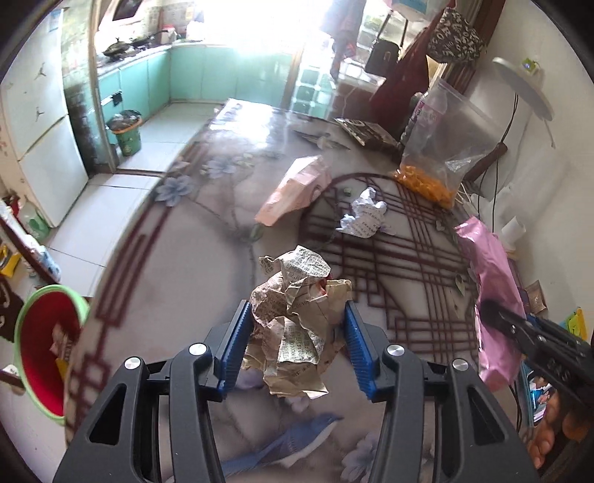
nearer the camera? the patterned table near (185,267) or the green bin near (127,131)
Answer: The patterned table is closest.
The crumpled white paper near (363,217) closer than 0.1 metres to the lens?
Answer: Nope.
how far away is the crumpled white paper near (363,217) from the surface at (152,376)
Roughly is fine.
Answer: About 0.28 metres apart.
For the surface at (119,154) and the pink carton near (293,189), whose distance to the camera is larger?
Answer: The surface at (119,154) is further away.
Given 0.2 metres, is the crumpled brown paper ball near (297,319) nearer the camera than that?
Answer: Yep.
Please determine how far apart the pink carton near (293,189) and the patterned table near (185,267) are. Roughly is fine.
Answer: About 0.15 metres, straight-line.
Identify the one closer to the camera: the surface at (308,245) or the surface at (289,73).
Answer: The surface at (308,245) is the nearer one.
